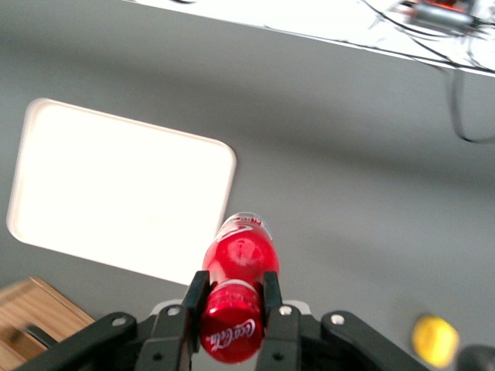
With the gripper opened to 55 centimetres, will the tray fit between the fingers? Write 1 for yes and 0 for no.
1

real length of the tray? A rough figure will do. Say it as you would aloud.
Thirty-nine centimetres

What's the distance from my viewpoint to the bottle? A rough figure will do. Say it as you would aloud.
Sixteen centimetres

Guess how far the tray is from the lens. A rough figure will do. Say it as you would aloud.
Fifty-three centimetres

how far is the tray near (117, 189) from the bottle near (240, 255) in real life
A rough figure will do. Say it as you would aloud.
Forty-four centimetres

